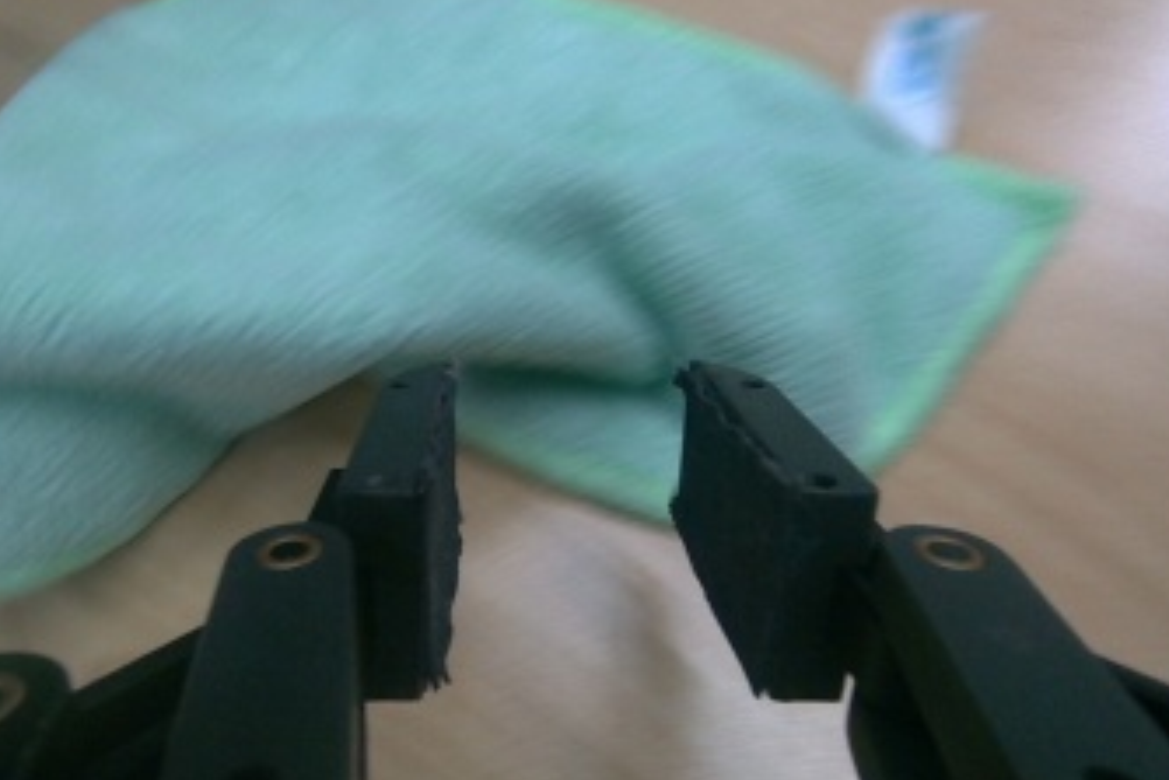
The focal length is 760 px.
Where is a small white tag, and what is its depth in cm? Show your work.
Pixel: (922, 47)
Opposite edges: (868, 60), (956, 82)
Size in the image = √((956 - 868)² + (82 - 60)²) = 91 px
Physical size ≈ 2.3 cm
Depth = focal length · physical size / size in the image = 760 · 2.3 / 91 = 19.2 cm
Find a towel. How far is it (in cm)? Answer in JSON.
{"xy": [113, 316], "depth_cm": 13.7}
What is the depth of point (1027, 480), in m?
0.140
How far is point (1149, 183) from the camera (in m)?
0.179
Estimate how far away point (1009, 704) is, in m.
0.051
